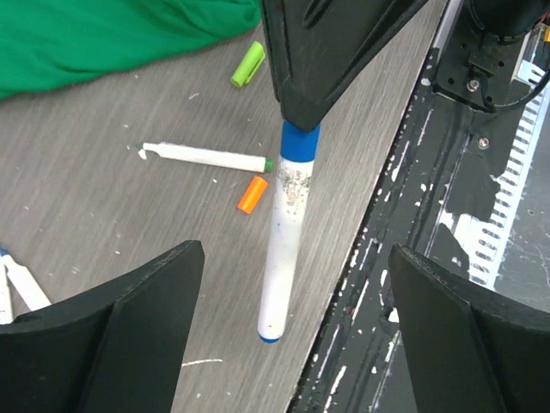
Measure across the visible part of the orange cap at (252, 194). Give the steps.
Actual size ~ 3.2 cm
Edges: (243, 211), (262, 178)
Apparent size = sqrt((262 - 243)**2 + (211 - 178)**2) = 38 px
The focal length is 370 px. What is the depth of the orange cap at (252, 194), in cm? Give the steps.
Depth = focal length * actual size / apparent size = 370 * 3.2 / 38 = 31.2 cm
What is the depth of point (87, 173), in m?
0.297
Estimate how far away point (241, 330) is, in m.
0.295
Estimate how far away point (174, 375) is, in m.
0.119
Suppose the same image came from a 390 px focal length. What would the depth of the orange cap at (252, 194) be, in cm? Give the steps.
Depth = focal length * actual size / apparent size = 390 * 3.2 / 38 = 32.8 cm
